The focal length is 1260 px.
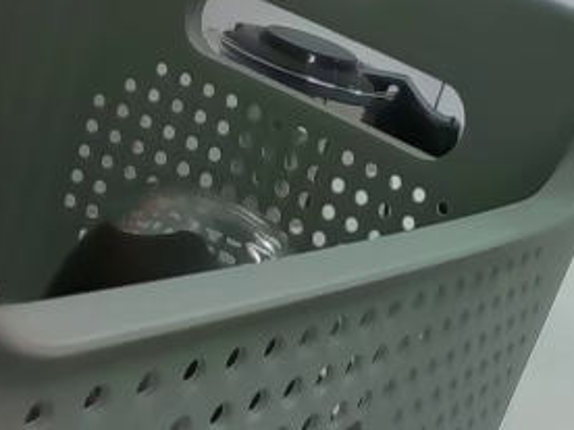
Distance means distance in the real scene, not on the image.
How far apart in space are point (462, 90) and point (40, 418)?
10.02 inches

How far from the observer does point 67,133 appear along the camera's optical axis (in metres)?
0.477

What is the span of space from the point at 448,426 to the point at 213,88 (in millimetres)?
186

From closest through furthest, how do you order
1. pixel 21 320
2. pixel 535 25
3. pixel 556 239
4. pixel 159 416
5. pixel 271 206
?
1. pixel 21 320
2. pixel 159 416
3. pixel 556 239
4. pixel 535 25
5. pixel 271 206

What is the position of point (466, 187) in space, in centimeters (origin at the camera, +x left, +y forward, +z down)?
(-5.7, 40.2, -0.9)

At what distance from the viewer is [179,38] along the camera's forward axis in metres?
0.456

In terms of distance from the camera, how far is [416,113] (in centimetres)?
57.6

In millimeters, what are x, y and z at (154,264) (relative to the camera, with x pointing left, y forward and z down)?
(35, 340, 13)

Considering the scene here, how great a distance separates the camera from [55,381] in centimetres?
17.0

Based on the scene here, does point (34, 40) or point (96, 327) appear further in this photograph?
point (34, 40)

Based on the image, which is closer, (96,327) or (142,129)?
(96,327)

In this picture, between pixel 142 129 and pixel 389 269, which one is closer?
pixel 389 269

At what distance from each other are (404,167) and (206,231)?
0.316 feet

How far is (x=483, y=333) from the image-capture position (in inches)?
11.91

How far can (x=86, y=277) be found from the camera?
13.84 inches

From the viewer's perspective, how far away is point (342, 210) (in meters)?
0.430

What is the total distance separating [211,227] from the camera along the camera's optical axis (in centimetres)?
34.6

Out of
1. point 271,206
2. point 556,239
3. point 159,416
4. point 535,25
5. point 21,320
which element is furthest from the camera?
point 271,206

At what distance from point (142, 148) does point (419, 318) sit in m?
0.230

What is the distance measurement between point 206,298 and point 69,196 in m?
0.310

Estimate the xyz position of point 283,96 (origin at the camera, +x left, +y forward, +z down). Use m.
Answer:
(0.001, 0.441, -0.041)

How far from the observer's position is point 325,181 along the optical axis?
1.420 feet
